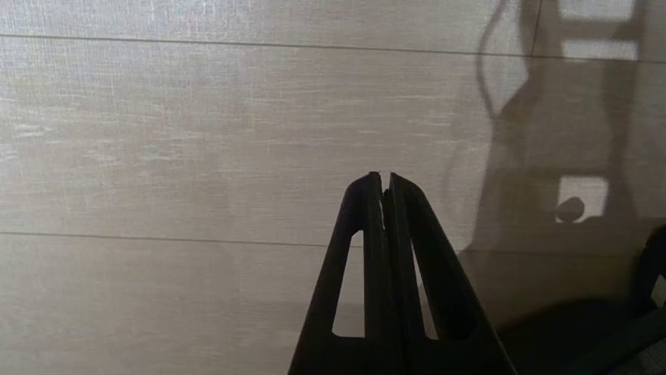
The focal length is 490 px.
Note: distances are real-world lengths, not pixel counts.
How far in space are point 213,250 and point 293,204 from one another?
0.331ft

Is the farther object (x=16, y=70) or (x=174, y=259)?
(x=174, y=259)

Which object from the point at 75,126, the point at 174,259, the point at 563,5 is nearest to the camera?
the point at 563,5

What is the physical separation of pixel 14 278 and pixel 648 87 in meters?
0.674

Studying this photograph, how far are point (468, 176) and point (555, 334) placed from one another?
0.193 m

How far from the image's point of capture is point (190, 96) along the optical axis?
46.6 cm

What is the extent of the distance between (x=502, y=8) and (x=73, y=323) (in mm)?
554

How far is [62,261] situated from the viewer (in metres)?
0.530

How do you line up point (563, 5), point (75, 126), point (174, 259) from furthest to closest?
point (174, 259) → point (75, 126) → point (563, 5)

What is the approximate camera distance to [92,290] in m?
0.541

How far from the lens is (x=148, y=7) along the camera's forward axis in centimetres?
43.9

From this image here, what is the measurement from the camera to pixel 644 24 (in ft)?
1.424

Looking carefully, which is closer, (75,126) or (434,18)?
(434,18)

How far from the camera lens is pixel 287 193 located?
0.496 meters

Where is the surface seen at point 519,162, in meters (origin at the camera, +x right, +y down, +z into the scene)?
(0.181, -0.025, 0.480)

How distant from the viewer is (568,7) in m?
0.431

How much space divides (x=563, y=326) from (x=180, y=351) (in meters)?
0.426

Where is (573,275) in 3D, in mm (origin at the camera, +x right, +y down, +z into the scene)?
(258, 95, 522)

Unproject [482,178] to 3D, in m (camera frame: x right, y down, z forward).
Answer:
(0.147, -0.008, 0.487)

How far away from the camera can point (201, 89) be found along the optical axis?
0.463 m

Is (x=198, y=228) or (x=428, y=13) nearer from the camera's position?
(x=428, y=13)

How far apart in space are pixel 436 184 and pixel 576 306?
21.5 centimetres

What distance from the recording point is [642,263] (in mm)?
507
